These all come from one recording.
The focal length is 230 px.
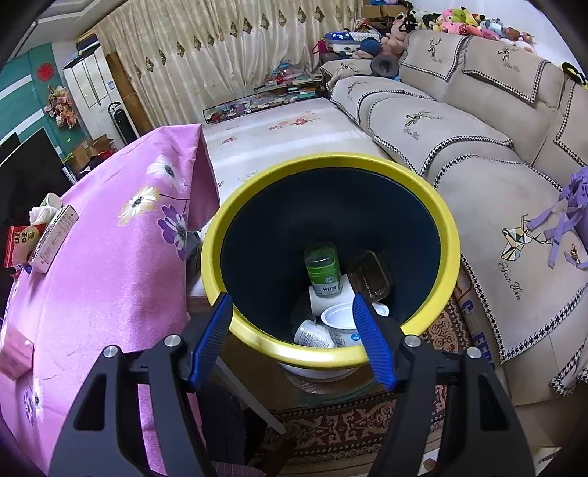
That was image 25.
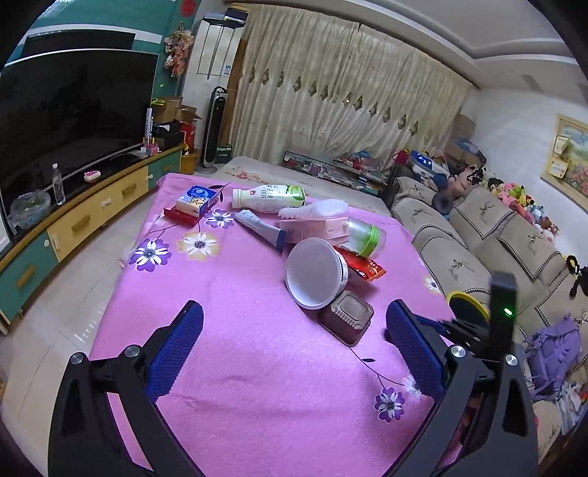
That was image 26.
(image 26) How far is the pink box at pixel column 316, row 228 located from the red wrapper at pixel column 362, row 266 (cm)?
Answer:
10.3 centimeters
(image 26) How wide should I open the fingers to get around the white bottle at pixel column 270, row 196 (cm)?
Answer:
6.0 centimeters
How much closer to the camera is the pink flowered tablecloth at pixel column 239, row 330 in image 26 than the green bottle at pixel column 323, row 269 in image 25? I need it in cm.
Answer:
6.7 centimeters
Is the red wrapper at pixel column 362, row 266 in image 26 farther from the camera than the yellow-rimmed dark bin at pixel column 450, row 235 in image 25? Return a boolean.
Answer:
true
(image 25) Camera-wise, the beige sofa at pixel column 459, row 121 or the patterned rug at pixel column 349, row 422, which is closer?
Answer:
the patterned rug
